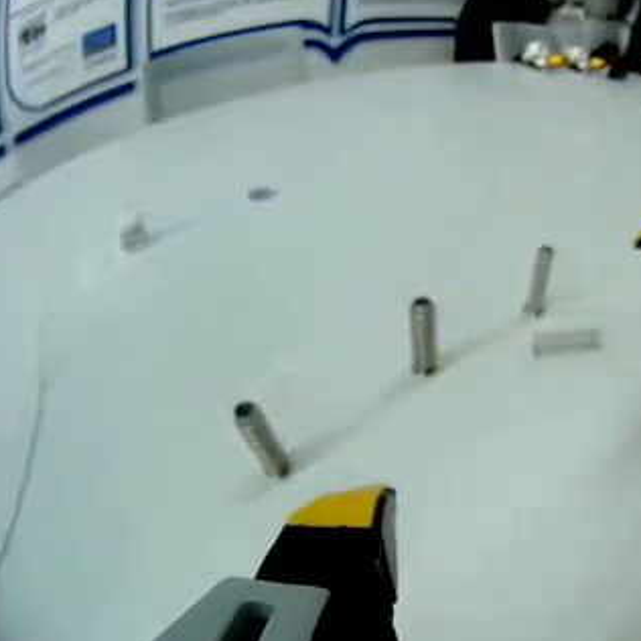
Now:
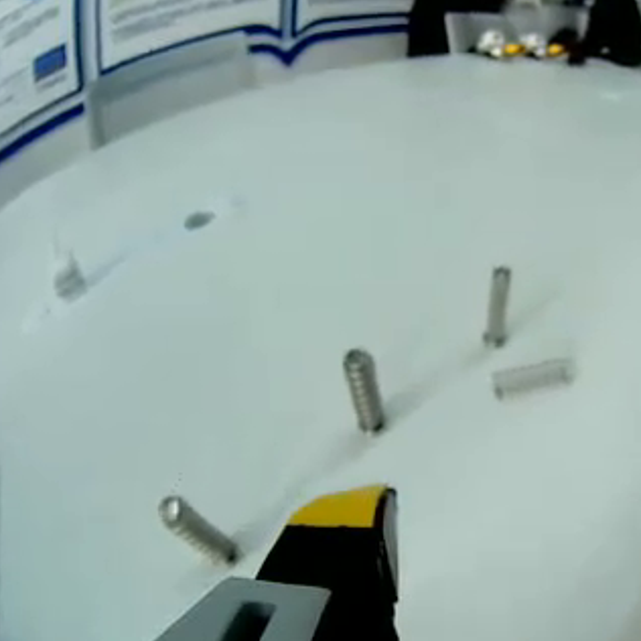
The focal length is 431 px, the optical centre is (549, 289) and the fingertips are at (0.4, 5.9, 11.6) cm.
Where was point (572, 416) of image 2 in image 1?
[599, 381]
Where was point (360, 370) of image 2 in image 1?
[424, 314]
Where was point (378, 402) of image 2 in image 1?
[434, 346]
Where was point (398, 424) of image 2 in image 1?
[448, 370]
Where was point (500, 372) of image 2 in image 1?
[539, 333]
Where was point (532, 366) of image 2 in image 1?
[567, 332]
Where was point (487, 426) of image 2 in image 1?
[524, 384]
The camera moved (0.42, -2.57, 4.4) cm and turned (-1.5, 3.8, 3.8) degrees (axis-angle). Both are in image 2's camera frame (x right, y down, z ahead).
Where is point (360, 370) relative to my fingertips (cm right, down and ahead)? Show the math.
Match in image 1: (424, 314)
Lens distortion: too large to triangulate
Depth ≈ 19.0 cm
Right of the camera ≈ -9.1 cm
Down from the camera ≈ 3.9 cm
From the fingertips = (right, down, depth) - fingertips = (-9.1, 3.9, 19.0) - (0.4, 5.9, 11.6) = (-9.5, -2.0, 7.4) cm
Would closing now pinch that exact spot? no
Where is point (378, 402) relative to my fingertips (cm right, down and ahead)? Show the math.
Match in image 1: (434, 346)
Lens distortion: too large to triangulate
Depth ≈ 21.3 cm
Right of the camera ≈ -9.2 cm
Down from the camera ≈ 6.1 cm
From the fingertips = (right, down, depth) - fingertips = (-9.2, 6.1, 21.3) - (0.4, 5.9, 11.6) = (-9.6, 0.2, 9.7) cm
Would closing now pinch that exact spot? no
